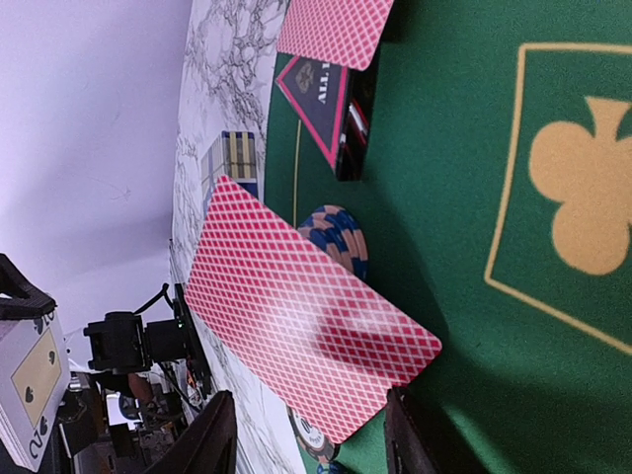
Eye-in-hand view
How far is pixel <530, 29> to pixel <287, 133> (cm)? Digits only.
11.8
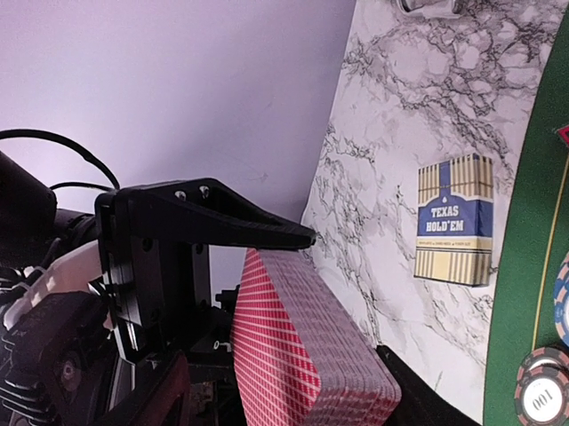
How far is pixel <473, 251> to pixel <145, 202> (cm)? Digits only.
19.2
